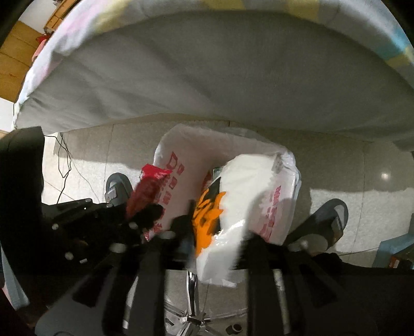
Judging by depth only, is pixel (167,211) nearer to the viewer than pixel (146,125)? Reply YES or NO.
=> YES
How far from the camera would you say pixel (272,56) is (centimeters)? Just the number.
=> 9.3
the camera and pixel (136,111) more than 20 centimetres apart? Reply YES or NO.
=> YES
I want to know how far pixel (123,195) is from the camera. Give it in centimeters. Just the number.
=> 47.2
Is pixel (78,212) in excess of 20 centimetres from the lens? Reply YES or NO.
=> NO
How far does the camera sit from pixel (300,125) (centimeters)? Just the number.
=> 22.2
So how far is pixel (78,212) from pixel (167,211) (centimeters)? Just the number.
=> 20.8
